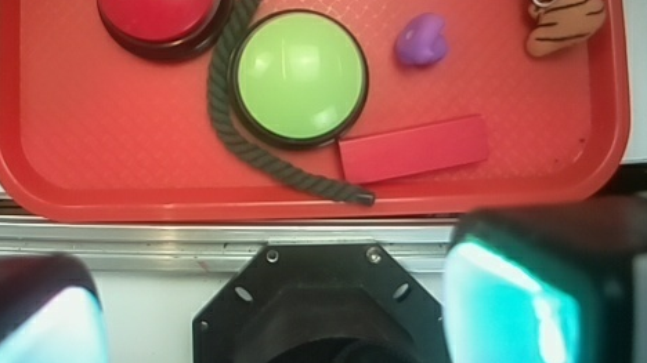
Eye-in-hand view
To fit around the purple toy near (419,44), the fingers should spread 0.028m.
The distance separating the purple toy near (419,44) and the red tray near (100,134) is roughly 0.205m.
